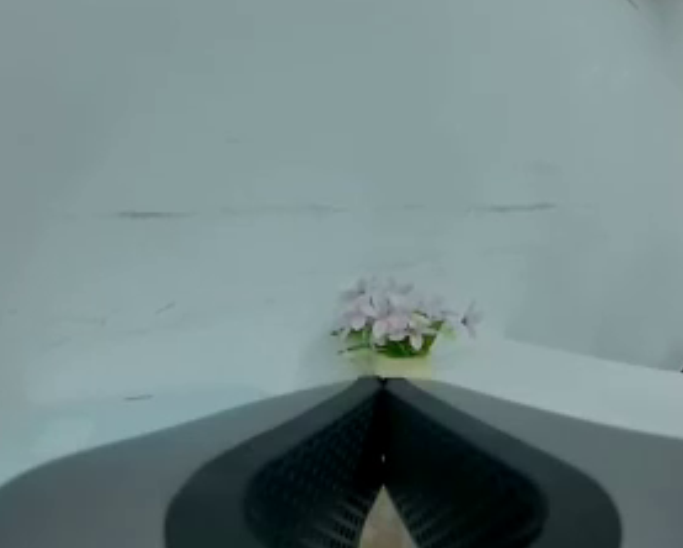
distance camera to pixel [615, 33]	109.2 cm.
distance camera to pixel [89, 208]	44.1 cm.
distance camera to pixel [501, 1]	75.5 cm.
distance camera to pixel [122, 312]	47.5 cm.
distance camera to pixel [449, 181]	70.9 cm.
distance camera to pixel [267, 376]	57.8 cm.
